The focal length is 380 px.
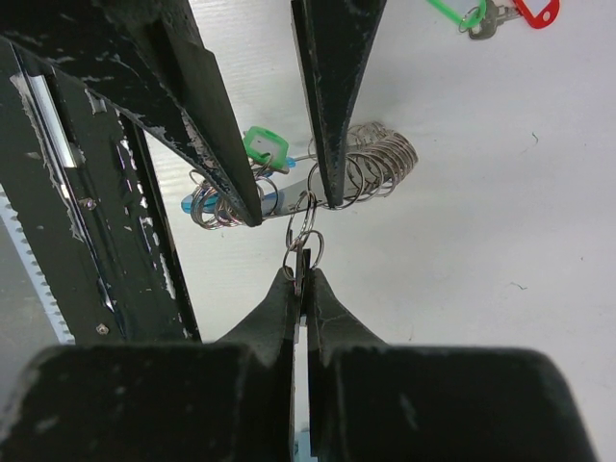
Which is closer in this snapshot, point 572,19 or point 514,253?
point 572,19

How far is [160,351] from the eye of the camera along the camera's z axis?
0.111 ft

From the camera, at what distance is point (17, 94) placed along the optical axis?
27.7cm

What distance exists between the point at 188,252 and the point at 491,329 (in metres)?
0.298

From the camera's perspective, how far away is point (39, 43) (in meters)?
0.061

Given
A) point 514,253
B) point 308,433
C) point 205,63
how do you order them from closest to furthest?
1. point 308,433
2. point 205,63
3. point 514,253

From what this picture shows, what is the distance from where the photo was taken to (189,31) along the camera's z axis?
94 millimetres

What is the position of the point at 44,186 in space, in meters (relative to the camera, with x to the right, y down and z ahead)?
(-0.215, -0.038, 0.304)

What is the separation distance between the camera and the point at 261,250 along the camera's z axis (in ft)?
1.091

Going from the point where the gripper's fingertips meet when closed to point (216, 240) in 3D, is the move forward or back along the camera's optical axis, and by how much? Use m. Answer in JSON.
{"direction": "forward", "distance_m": 0.180}

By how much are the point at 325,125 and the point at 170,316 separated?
31.2cm

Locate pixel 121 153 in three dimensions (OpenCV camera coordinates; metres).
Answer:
(-0.148, -0.063, 0.298)

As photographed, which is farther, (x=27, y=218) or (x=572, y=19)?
(x=27, y=218)

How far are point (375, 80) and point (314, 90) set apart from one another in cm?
21.4

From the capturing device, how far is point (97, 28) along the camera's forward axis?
6.1cm

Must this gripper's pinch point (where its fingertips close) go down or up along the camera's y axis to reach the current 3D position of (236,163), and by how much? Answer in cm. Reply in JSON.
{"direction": "up", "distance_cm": 3.8}

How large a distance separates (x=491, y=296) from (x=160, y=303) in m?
0.311

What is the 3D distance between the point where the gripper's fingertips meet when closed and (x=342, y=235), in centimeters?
18.1

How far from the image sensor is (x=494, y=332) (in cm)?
36.6

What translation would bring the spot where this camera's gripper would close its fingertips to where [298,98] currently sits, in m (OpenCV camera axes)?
(-0.005, -0.118, 0.133)

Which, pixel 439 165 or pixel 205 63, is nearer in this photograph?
pixel 205 63

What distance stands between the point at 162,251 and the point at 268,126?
0.476ft

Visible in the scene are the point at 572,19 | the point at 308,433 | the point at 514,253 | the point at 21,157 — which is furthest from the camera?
the point at 514,253

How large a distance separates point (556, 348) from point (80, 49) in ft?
1.477

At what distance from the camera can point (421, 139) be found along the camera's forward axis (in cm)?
29.5

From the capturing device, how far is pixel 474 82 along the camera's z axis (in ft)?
0.912

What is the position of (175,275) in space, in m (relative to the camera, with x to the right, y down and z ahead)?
(-0.122, 0.040, 0.346)
